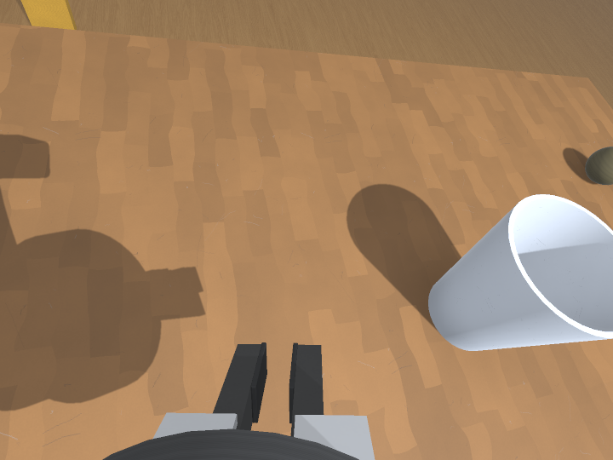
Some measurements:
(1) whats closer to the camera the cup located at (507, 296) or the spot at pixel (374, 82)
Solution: cup located at (507, 296)
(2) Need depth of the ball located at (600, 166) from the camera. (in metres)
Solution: 0.369
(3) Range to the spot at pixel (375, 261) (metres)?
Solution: 0.276
